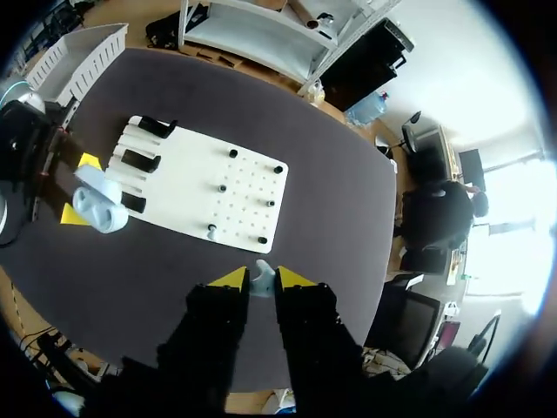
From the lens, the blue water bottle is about 125.8 cm away.
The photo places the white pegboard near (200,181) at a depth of 26.4 cm.
